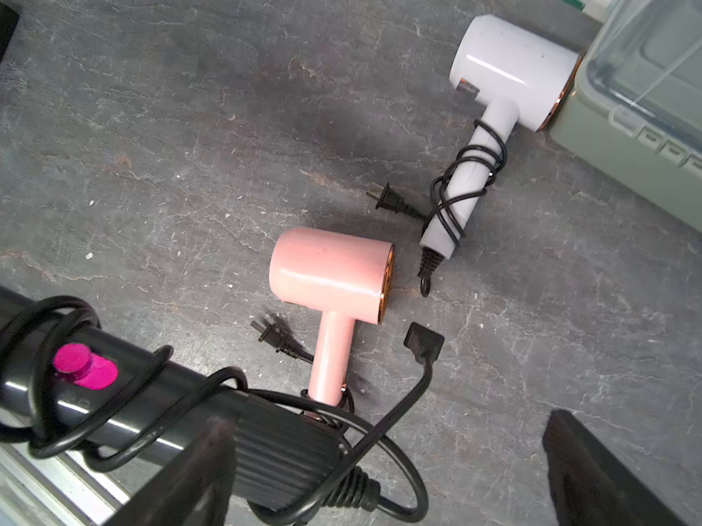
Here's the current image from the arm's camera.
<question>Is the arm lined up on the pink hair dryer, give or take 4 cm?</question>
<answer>no</answer>
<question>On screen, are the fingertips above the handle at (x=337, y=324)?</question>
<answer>no</answer>
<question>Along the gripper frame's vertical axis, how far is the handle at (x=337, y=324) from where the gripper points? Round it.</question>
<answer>down by 12 cm</answer>
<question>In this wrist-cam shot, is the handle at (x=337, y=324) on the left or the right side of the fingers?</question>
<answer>left</answer>
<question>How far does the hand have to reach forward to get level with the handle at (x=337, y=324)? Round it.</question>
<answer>21 cm</answer>
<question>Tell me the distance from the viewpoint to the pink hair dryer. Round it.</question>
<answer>32 cm</answer>
